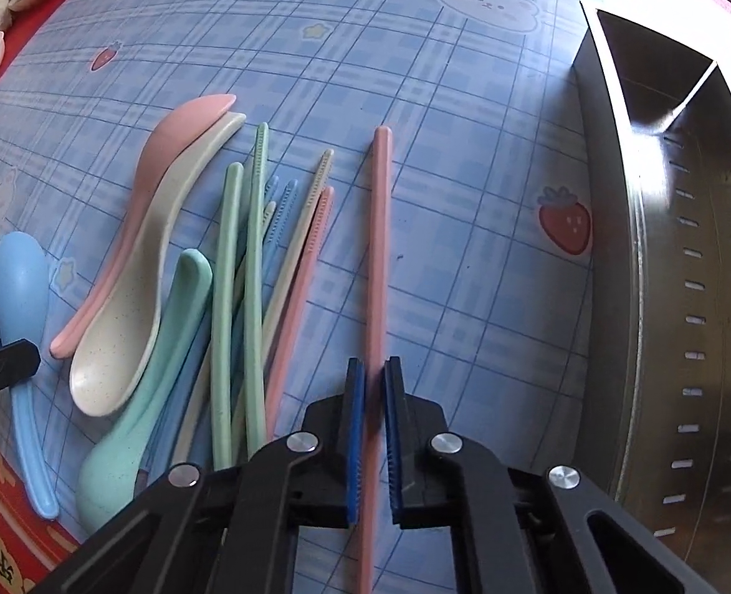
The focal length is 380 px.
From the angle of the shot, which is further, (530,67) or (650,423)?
(530,67)

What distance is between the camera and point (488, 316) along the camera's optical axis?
0.443 feet

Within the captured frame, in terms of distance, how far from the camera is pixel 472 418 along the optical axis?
5.01 inches

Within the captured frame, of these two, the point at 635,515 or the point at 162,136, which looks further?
the point at 162,136

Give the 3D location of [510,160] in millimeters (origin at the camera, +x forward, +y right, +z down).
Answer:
(148, 62, -58)

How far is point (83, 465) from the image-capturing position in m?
0.12

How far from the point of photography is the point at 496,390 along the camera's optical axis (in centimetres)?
12.9

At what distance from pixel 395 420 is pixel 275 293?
0.07m

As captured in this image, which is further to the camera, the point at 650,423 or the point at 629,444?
the point at 650,423

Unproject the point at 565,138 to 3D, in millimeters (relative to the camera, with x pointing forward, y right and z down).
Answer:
(149, 93, -72)

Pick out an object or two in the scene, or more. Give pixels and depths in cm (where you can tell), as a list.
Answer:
- single pink chopstick (379, 243): 14.2 cm
- steel utensil tray (704, 292)
- teal spoon (156, 361): 13.3 cm

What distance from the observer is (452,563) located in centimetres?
11.5

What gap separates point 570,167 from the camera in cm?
14.6

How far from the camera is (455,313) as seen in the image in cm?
13.6

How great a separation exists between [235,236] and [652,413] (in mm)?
182

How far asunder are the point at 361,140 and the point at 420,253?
0.189ft

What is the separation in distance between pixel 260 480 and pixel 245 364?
64 mm

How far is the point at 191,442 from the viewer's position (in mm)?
129
